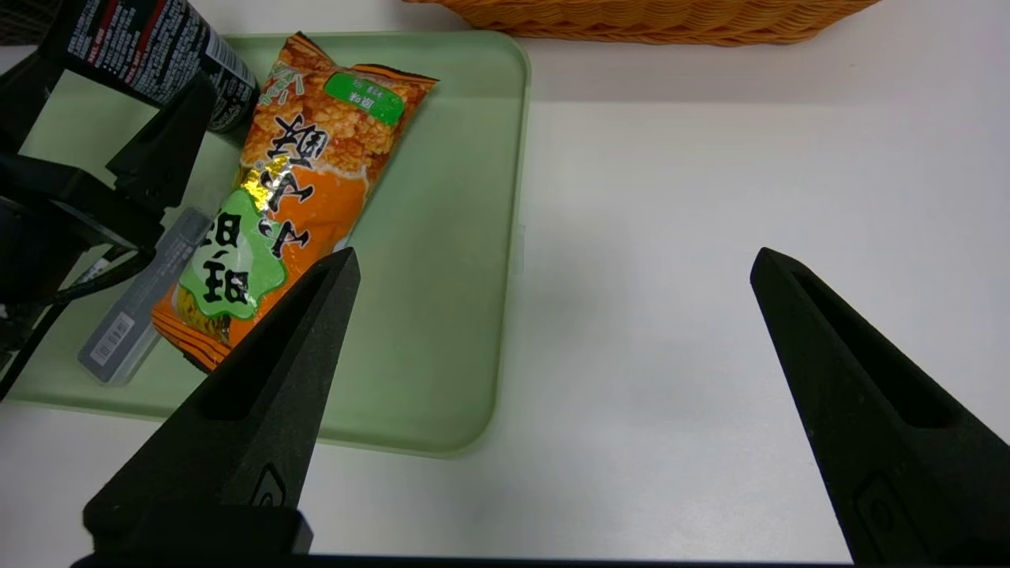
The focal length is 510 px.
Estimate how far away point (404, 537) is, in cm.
29.0
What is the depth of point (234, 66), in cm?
31.2
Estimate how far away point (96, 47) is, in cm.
24.6
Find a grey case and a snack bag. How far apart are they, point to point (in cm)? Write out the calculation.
Grey case: at (138, 303), depth ≈ 32.7 cm
Snack bag: at (292, 198), depth ≈ 27.8 cm
Gap in the image plane ≈ 13.4 cm
Depth gap = 32.7 - 27.8 = 4.9 cm
Straight-line distance = sqrt(gap in the image plane^2 + depth gap^2) = sqrt(13.4^2 + 4.9^2) = 14.3 cm
